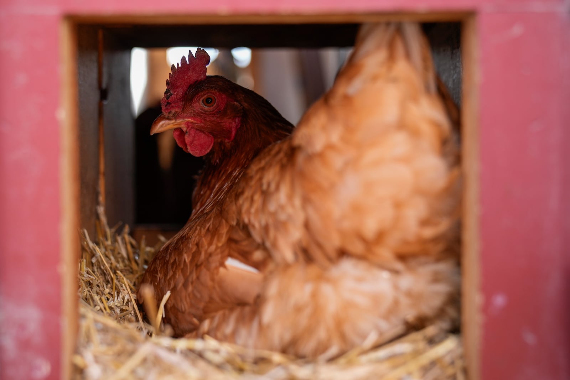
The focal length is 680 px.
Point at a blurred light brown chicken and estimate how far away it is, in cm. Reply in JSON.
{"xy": [332, 216], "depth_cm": 43.3}
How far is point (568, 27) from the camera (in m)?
0.42
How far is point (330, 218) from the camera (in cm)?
43.4
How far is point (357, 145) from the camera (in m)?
0.42
